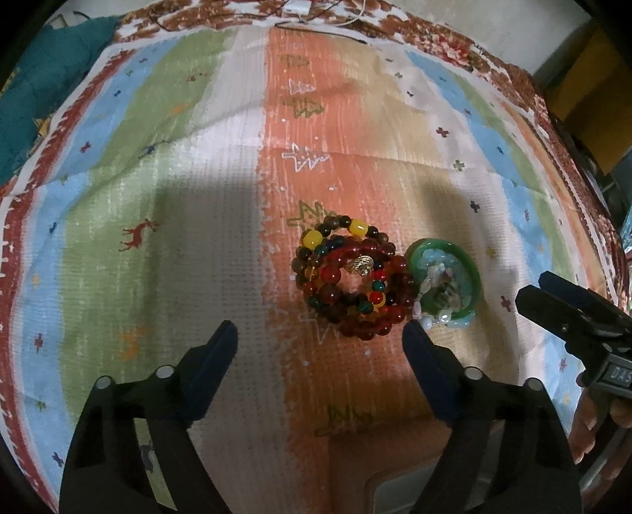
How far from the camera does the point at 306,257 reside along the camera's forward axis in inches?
6.63

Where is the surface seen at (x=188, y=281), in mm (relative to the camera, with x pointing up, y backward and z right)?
(-13, -147, -90)

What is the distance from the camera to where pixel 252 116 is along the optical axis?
193 mm

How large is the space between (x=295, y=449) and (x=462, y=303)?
177 millimetres

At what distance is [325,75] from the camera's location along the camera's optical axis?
0.266 m

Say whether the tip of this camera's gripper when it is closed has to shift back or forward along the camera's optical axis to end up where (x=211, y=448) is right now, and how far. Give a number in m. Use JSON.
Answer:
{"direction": "back", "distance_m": 0.023}

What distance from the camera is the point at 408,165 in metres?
0.230

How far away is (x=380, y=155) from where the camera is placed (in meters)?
0.226

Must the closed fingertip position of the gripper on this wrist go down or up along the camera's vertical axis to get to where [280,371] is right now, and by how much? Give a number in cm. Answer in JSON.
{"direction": "down", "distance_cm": 3.4}

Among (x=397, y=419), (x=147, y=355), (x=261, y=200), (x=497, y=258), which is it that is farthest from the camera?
(x=497, y=258)

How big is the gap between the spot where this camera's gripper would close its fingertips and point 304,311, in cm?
3.0

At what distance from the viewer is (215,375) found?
0.263ft

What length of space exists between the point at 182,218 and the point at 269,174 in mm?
79

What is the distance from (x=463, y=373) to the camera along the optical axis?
68 mm

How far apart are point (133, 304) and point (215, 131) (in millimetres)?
159

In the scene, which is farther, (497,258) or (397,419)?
(497,258)

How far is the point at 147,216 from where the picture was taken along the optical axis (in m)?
0.155

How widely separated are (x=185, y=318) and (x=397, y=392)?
155 mm

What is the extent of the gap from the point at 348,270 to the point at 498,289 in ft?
0.557

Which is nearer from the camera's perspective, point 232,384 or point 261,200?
point 232,384

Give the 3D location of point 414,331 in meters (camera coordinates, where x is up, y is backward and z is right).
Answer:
(-0.030, -0.095, 0.040)

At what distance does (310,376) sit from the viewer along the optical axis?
0.142 metres

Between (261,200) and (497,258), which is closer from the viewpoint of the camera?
(261,200)

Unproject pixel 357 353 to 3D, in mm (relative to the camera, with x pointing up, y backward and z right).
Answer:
(-62, -155, 25)

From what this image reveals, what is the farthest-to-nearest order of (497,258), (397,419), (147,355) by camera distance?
(497,258) → (397,419) → (147,355)

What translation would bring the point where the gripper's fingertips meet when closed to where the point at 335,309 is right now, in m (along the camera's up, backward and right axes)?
(0.003, -0.025, 0.010)

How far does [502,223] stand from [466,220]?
70 millimetres
